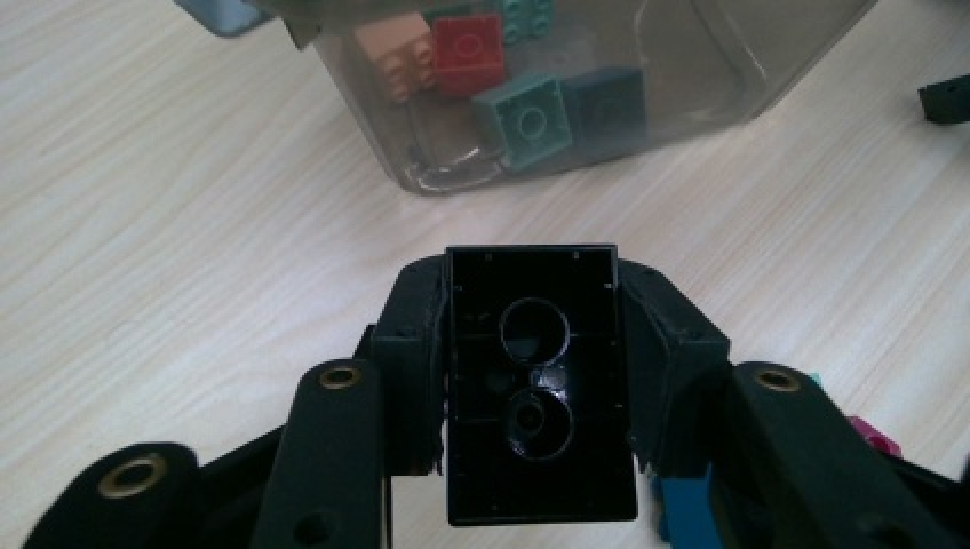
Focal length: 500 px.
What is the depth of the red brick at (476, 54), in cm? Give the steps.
True size ≈ 2.1 cm
Edge pixels: (432, 57), (503, 53)
Size in pixels = √((503 - 432)² + (57 - 53)²) = 71 px
Depth = focal length × true size / size in pixels = 500 × 2.1 / 71 = 14.8 cm
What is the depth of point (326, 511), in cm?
5.0
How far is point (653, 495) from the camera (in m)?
0.186
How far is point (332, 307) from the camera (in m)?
0.217
